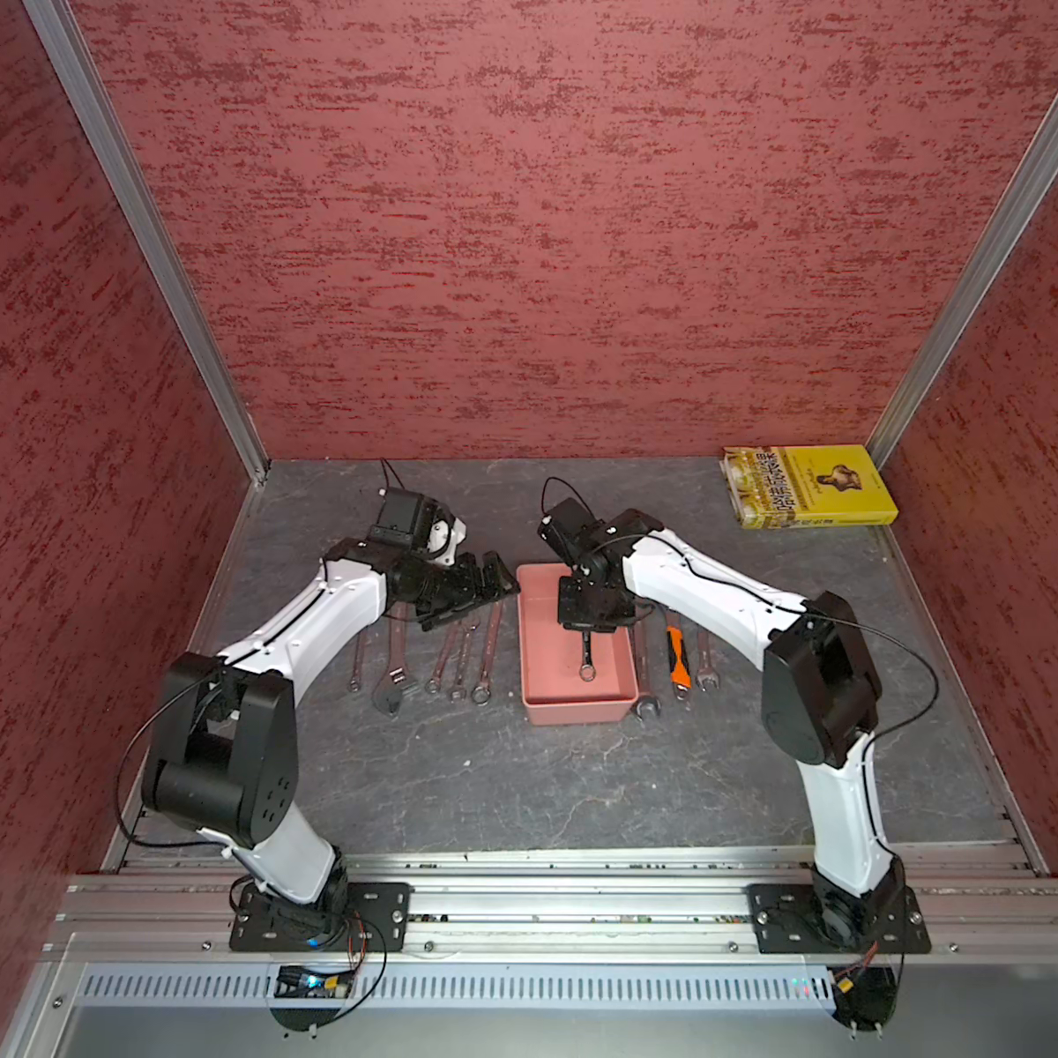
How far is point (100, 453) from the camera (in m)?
0.82
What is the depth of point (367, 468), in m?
1.24
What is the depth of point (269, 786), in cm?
46.6
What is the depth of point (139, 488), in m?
0.91
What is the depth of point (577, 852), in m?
0.81
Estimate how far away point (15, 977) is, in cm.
69.7
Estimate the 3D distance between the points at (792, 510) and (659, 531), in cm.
55.4
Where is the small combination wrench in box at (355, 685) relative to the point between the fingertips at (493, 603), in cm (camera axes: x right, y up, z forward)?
-20.7, -12.8, 5.2
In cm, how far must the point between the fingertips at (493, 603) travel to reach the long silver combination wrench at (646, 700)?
26.7
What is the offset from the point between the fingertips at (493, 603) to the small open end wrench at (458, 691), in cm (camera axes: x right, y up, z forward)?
-5.5, -13.5, 4.3
